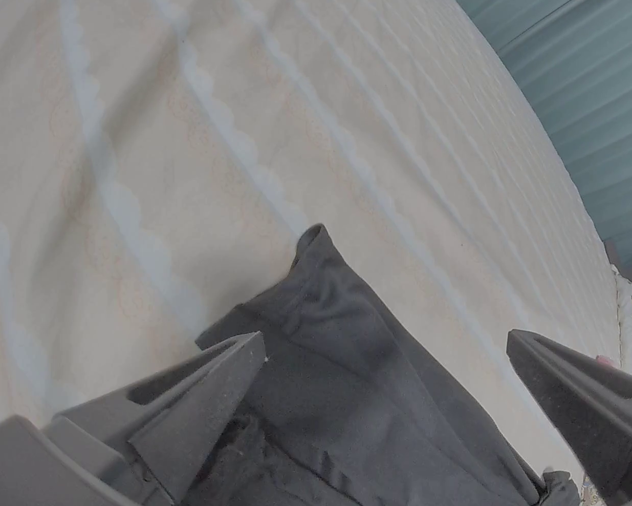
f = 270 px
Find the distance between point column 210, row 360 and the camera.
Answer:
The camera is 8.2 centimetres from point column 210, row 360.
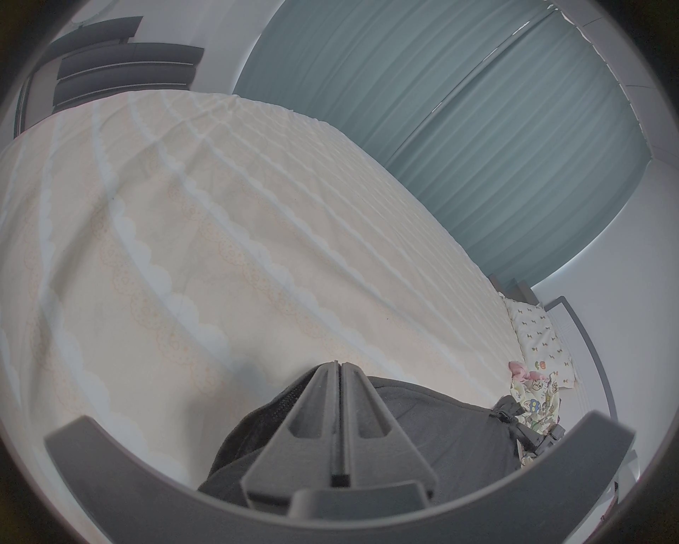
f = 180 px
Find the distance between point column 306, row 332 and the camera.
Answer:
The camera is 14.2 centimetres from point column 306, row 332.
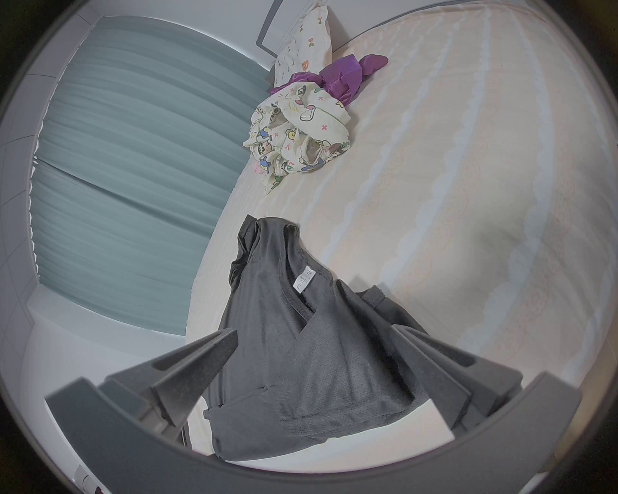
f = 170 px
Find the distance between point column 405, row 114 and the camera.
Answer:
The camera is 15.7 centimetres from point column 405, row 114.
